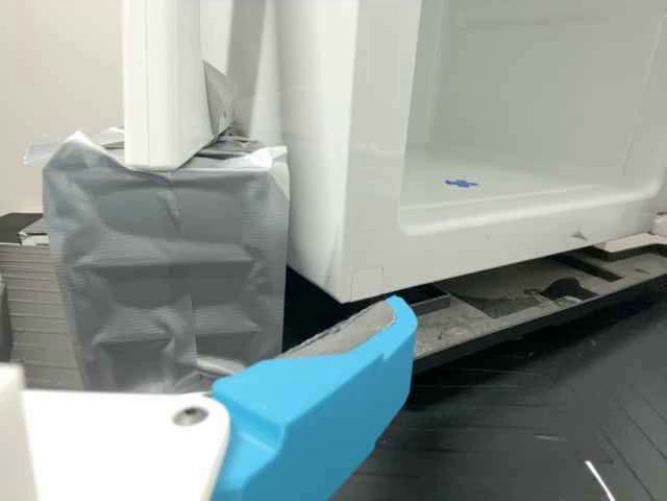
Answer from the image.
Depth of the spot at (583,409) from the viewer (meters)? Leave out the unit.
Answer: 0.221
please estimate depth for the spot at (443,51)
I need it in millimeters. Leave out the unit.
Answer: 521
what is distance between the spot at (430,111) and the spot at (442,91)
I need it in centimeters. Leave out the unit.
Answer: 2.5
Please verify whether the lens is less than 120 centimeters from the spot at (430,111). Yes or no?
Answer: yes
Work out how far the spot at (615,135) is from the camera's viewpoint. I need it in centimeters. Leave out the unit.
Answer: 38.1
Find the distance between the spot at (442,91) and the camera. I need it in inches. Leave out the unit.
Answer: 20.8
